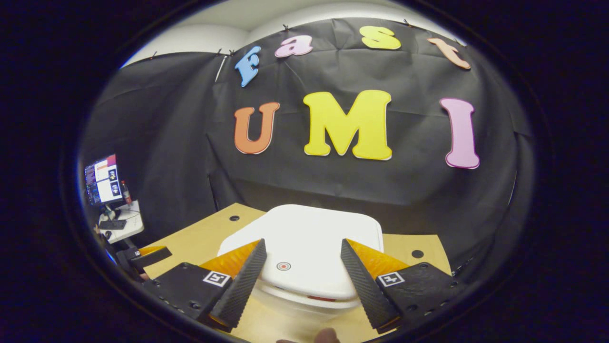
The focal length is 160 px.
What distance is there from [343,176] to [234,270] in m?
0.550

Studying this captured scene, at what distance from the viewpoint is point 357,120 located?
1.671 ft

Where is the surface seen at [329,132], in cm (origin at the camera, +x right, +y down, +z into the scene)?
(9.4, -20.1, 57.0)

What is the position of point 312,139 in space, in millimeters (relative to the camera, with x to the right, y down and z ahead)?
(26, -175, 611)

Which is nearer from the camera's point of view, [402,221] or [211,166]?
[402,221]

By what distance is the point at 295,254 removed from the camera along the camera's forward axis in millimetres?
147

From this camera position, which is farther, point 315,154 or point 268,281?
point 315,154

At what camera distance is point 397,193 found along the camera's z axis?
493mm

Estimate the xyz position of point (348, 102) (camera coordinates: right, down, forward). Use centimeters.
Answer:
(16.4, -32.6, 50.5)

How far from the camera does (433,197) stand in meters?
0.417

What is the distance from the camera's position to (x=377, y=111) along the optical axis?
18.31 inches

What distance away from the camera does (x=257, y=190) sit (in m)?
0.807

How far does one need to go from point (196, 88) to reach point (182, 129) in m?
0.381

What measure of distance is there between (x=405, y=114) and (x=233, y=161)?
922mm

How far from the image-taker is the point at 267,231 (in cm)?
19.7

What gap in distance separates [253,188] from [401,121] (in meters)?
0.808

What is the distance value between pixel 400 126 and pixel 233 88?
3.252ft

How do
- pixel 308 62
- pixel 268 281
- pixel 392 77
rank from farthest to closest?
pixel 308 62 → pixel 392 77 → pixel 268 281

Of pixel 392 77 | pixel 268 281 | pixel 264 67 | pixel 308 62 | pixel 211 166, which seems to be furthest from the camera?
pixel 211 166

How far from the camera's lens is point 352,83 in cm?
47.4

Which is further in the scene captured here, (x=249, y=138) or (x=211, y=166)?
(x=211, y=166)

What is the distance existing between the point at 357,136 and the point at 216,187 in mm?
993

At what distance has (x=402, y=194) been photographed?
1.581ft
